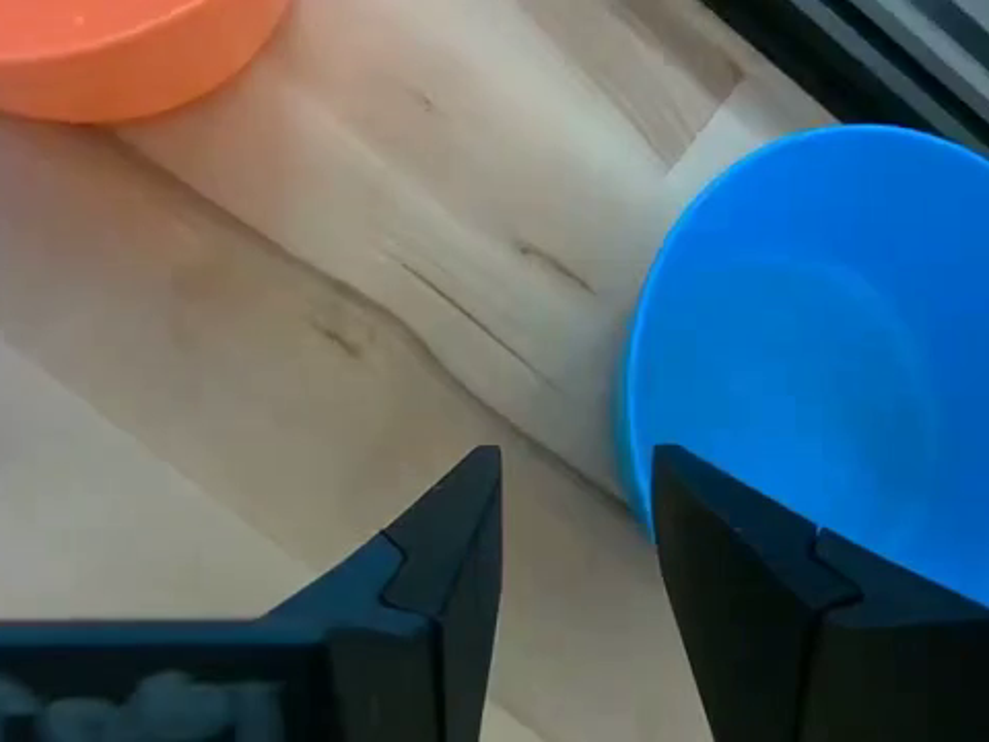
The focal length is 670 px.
range to the blue bowl at (876, 359) = 6.9 inches
range to the orange bowl at (66, 60) = 4.6 inches
left or right the orange bowl at (66, 60) = Left
the blue bowl at (876, 359) L/R = Right
gripper-frame up/down to the orange bowl at (66, 60) = 2.6 inches up
